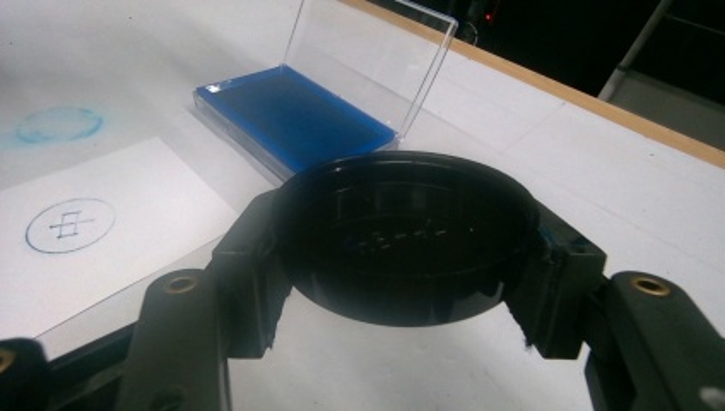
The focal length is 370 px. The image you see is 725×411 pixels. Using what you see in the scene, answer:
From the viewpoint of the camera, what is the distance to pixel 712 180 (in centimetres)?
30.6

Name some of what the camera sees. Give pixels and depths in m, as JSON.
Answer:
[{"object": "round black cap", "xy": [402, 235], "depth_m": 0.112}]

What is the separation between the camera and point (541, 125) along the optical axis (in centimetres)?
34.0

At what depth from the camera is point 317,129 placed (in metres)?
0.261

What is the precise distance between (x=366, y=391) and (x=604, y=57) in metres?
1.689

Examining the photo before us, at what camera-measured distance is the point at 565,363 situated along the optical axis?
0.564ft

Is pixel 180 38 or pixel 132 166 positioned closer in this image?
pixel 132 166

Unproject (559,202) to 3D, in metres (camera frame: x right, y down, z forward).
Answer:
(0.139, -0.002, 0.260)

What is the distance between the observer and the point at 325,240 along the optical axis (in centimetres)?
10.9

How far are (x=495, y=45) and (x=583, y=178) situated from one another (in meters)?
1.690

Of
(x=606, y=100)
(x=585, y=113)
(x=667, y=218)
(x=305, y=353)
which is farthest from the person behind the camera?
(x=606, y=100)

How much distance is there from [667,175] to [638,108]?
1418mm

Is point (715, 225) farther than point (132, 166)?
Yes

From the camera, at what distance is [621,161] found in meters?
0.311

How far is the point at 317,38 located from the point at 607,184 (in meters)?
0.259

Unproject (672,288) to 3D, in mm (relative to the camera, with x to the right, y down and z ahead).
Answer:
(55, 15, 65)

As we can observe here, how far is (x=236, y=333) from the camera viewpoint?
7.3cm

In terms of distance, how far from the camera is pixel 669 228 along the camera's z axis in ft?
0.836
